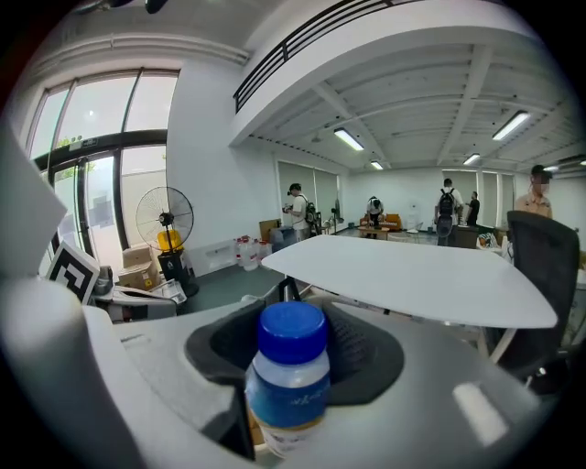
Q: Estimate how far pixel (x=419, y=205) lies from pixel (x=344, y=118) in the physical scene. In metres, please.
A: Around 4.65m, point to point.
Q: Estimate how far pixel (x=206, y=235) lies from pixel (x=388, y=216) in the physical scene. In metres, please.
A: Around 6.55m, point to point.
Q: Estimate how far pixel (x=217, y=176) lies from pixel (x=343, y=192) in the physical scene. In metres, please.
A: Around 5.32m, point to point.
